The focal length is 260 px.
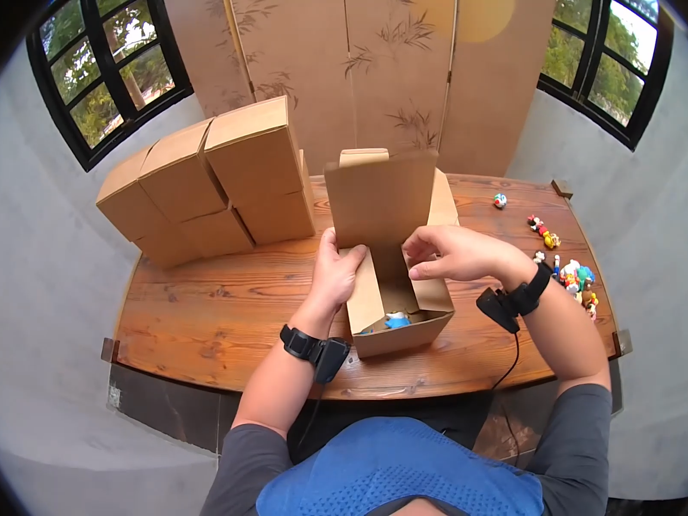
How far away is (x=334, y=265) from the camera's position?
1.217 ft

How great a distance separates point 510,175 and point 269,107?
1.251 meters

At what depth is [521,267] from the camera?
0.250 m

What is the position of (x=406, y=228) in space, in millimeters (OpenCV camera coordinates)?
(99, -47, 415)

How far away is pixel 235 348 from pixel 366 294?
1.035ft

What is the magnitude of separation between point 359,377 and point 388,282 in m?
0.194

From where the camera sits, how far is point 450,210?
1.901ft

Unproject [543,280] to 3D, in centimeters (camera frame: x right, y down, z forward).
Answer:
(22.8, 2.3, 23.9)

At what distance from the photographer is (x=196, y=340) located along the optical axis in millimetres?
509

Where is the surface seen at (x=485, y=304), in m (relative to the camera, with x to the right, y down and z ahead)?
(0.181, 0.058, 0.299)

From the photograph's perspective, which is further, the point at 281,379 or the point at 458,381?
the point at 458,381

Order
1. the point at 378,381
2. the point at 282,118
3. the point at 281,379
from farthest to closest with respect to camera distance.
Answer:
the point at 378,381
the point at 282,118
the point at 281,379

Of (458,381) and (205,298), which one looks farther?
(205,298)

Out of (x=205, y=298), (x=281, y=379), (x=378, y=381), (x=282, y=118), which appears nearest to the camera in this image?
(x=281, y=379)

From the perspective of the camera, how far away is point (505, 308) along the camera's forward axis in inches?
11.26

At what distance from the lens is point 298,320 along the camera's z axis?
35.7 cm

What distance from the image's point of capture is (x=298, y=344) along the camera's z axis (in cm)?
34.2

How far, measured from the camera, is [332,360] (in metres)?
0.342

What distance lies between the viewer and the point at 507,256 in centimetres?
25.8

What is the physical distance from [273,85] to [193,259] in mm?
765

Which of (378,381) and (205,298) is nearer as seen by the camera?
(378,381)

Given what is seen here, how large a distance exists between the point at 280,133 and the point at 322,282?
0.829 ft

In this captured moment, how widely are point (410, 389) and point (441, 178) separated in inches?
20.11
